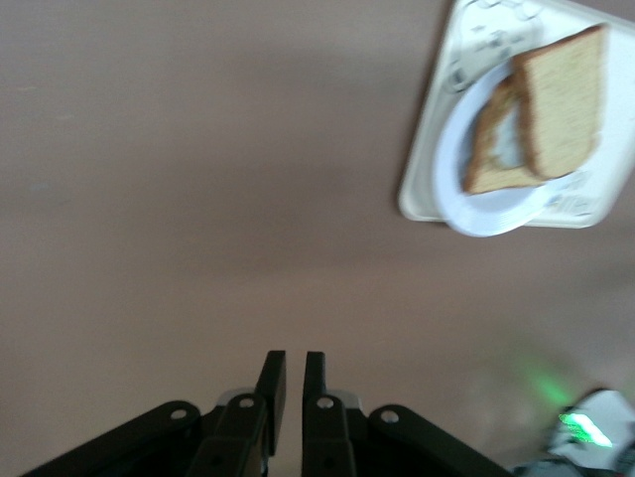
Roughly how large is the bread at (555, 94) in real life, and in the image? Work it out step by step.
Physical span ≈ 14.1 cm
Opposite edges: (551, 177), (559, 40)
Span in pixels = √((559 - 551)² + (177 - 40)²) = 137 px
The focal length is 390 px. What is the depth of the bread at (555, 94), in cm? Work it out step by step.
Depth = focal length × physical span / span in pixels = 390 × 14.1 / 137 = 40.1 cm
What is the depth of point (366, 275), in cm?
52.4
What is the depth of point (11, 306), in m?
0.392
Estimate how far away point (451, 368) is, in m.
0.682
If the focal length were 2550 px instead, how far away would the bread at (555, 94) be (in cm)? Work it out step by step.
Depth = focal length × physical span / span in pixels = 2550 × 14.1 / 137 = 262.4 cm
